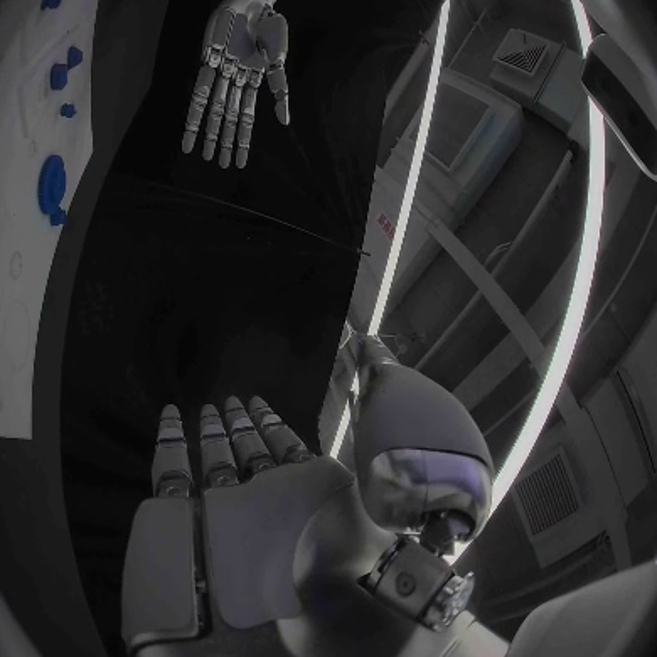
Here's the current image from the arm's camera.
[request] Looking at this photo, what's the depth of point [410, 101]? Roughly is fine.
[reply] It's about 2.1 metres away.
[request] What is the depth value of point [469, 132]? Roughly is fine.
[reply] Its depth is about 1.6 metres.
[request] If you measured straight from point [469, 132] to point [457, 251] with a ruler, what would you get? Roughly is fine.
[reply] My estimate is 1.0 metres.
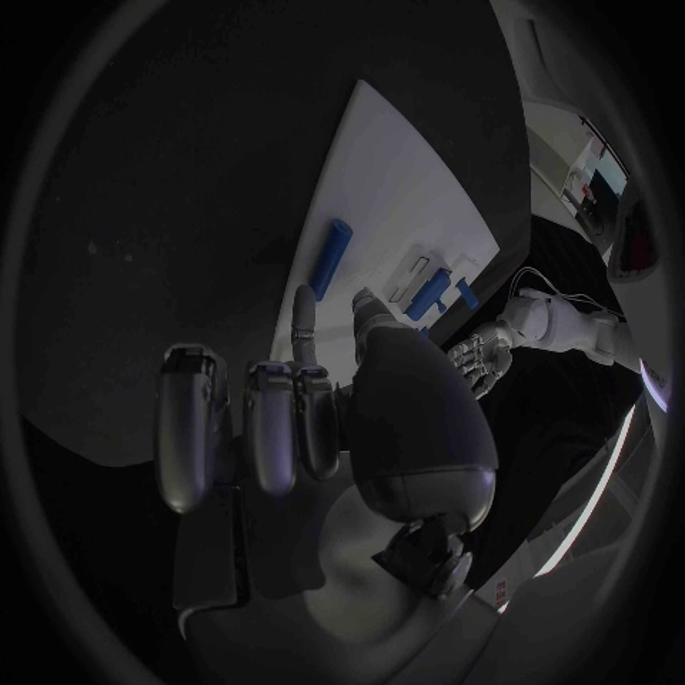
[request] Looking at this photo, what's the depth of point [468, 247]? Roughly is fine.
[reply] It's about 0.2 metres away.
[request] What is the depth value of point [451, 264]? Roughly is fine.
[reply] Its depth is about 0.2 metres.
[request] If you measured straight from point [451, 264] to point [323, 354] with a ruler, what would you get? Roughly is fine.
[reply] My estimate is 0.2 metres.
